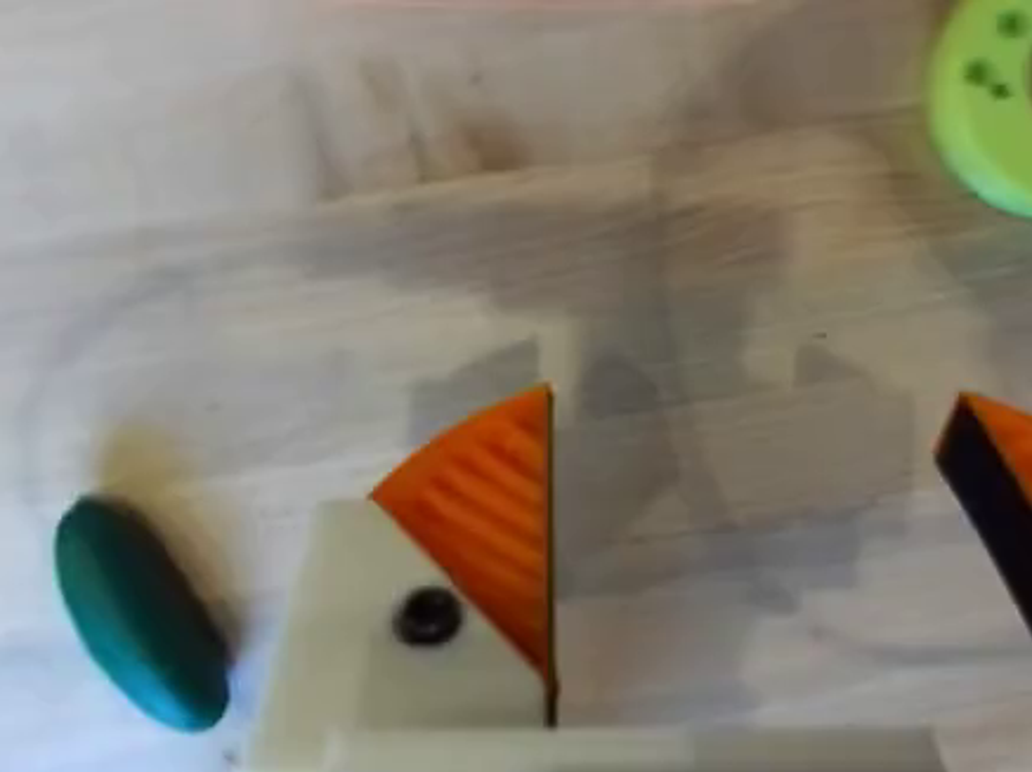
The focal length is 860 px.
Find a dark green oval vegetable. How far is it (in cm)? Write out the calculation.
Location: (138, 607)
Edges: (69, 510), (210, 725)
Size in pixels = √((210 - 69)² + (725 - 510)²) = 257 px
True size ≈ 8.9 cm
Depth = focal length · true size / size in pixels = 860 · 8.9 / 257 = 29.8 cm
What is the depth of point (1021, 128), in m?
0.312
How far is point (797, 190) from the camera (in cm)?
31.7
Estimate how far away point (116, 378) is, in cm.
30.5
